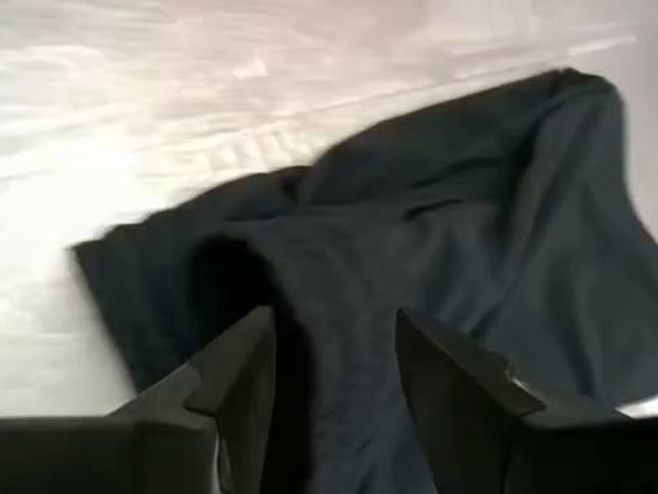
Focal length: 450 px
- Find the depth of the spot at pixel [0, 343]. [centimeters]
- 18 centimeters
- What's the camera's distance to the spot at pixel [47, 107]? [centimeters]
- 20 centimeters
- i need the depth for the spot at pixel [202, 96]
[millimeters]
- 246 millimeters
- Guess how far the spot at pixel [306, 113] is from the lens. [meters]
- 0.28 meters
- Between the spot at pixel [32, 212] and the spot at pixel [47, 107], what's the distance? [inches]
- 2 inches
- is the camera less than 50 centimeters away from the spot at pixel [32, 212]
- yes
